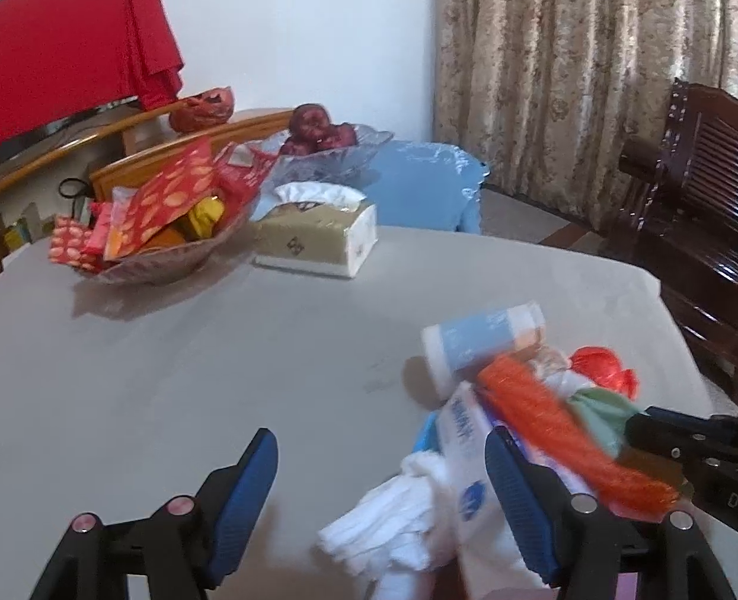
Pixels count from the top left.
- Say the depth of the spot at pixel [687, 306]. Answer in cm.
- 81.4cm.
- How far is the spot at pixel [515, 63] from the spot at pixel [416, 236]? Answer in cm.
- 190.0cm.
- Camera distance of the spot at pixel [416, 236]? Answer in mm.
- 448mm.
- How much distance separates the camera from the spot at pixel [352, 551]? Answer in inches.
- 4.4in.
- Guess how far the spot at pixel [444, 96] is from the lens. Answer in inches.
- 83.4in.
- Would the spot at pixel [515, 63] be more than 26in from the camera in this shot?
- Yep.
